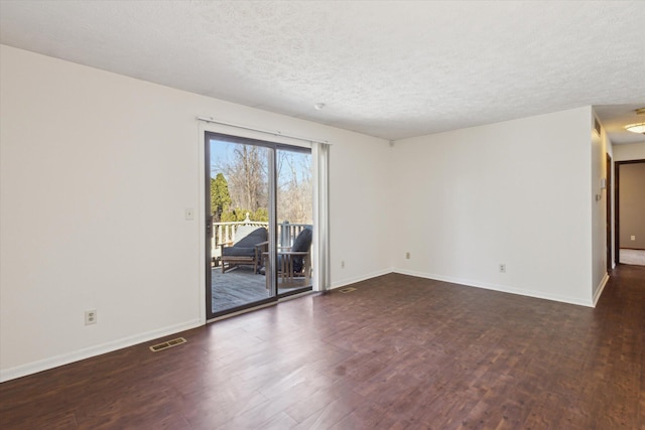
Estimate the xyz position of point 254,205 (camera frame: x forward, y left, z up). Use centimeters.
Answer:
(400, 87, 12)

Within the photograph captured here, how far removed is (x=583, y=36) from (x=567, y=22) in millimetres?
283

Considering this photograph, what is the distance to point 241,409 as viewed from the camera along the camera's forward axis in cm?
195

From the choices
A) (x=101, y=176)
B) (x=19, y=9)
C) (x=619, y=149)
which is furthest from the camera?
(x=619, y=149)

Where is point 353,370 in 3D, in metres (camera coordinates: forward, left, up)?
(2.41, -0.24, -1.19)

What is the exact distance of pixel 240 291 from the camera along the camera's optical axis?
4.26 m

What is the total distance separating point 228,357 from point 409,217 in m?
3.98

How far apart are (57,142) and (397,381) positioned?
320 cm

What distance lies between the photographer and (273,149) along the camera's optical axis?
4.10 m

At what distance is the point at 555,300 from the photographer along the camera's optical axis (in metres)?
4.04

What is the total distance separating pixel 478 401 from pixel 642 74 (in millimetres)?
3191

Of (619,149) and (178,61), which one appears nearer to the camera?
(178,61)

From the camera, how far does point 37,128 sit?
2.42m

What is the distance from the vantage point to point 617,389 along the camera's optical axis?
6.91 ft

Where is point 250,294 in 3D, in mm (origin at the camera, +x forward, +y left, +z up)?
(4160, 956, -1057)

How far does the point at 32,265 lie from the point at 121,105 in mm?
1493

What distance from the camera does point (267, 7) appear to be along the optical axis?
6.09ft

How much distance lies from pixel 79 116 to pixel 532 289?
547 centimetres

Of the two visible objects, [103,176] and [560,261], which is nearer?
[103,176]

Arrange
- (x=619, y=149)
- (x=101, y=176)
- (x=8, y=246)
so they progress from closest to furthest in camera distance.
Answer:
(x=8, y=246) < (x=101, y=176) < (x=619, y=149)

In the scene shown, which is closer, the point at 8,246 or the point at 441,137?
the point at 8,246

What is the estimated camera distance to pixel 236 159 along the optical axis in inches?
148

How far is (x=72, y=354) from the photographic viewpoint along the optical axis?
2559mm
